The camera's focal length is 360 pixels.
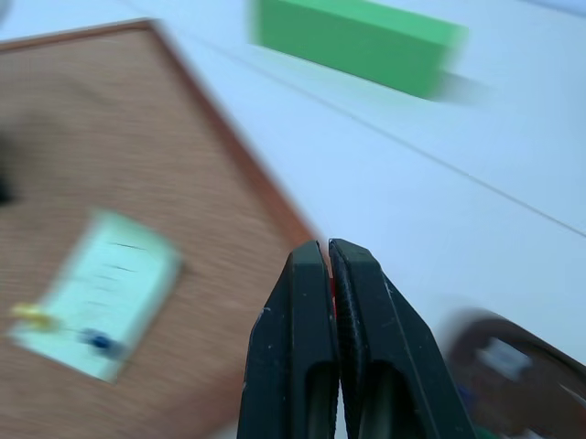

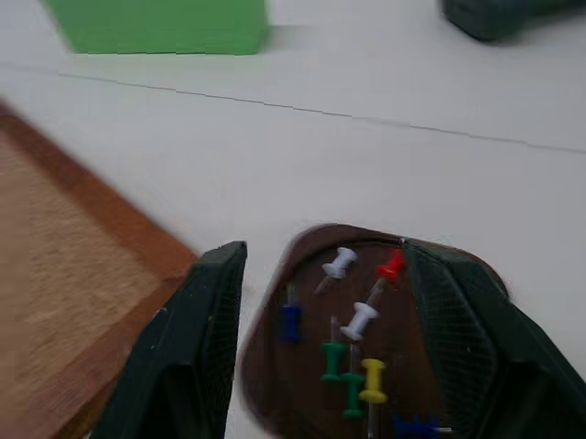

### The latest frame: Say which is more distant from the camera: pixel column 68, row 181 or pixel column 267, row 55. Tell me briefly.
Pixel column 267, row 55 sits farther back.

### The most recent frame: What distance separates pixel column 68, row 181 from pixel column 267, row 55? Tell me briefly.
~19.1 cm

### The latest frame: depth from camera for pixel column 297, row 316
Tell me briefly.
The depth is 14.7 cm.

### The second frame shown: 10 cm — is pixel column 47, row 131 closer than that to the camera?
No.

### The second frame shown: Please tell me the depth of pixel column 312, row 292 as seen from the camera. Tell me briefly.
Estimated at 15.3 cm.

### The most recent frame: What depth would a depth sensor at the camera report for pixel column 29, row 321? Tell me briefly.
About 14.7 cm from the camera.

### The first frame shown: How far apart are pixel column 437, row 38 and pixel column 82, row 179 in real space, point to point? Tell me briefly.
It's about 28.7 cm.

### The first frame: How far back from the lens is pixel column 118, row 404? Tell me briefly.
14.6 cm, roughly.

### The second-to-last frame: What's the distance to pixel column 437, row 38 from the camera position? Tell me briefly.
29.2 cm or so.

